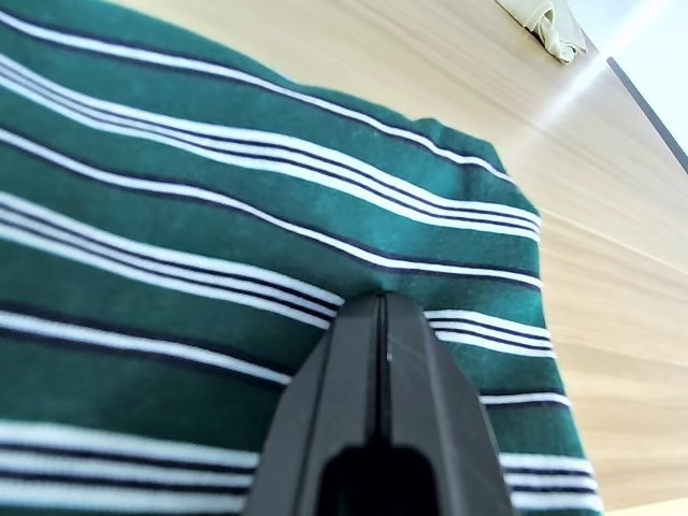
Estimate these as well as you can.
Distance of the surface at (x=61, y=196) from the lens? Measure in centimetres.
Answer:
The camera sees the surface at (x=61, y=196) at a depth of 7.7 centimetres.
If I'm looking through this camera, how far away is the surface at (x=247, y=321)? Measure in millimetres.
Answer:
Relative to the camera, the surface at (x=247, y=321) sits at a depth of 80 millimetres.
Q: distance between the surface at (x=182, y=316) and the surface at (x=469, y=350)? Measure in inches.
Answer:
Going straight from the surface at (x=182, y=316) to the surface at (x=469, y=350) covers 3.0 inches.
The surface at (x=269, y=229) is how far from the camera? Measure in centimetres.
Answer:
The distance between the lens and the surface at (x=269, y=229) is 9.0 centimetres.
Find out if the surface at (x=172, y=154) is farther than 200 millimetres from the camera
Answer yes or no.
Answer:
No
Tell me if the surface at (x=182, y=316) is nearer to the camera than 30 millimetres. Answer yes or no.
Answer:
No
